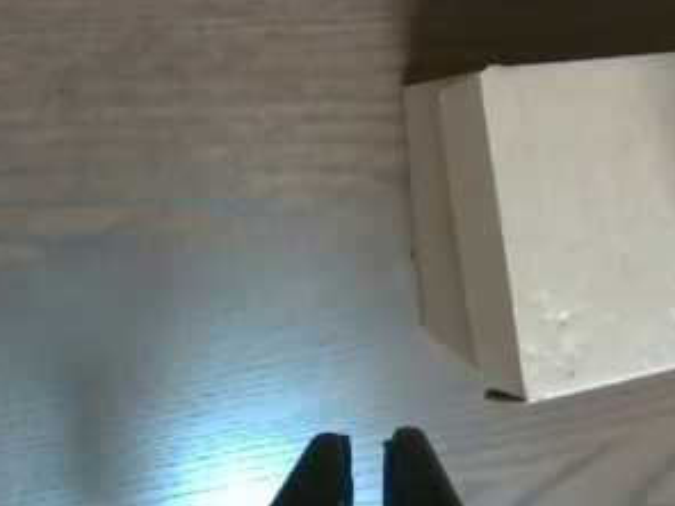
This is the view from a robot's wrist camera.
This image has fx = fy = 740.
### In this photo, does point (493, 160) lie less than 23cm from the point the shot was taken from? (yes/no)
No

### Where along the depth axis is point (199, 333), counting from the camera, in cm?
Point (199, 333) sits about 38.3cm away.

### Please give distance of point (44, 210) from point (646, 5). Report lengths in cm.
My estimate is 34.9cm.

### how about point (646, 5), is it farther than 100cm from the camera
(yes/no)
No

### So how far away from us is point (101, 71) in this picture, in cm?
Maybe 35.2cm.

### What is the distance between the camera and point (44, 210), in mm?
The camera is 355mm from point (44, 210).

